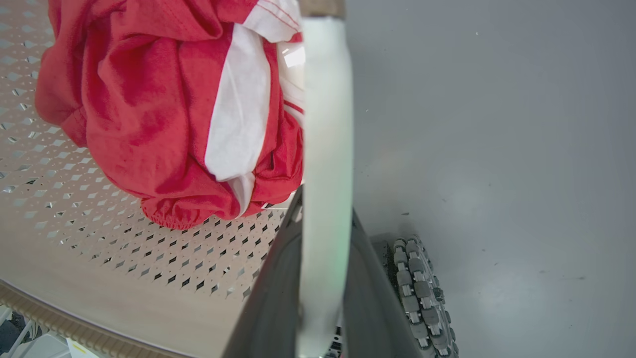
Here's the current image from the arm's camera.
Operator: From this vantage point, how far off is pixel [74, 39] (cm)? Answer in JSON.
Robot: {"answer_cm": 17.5}
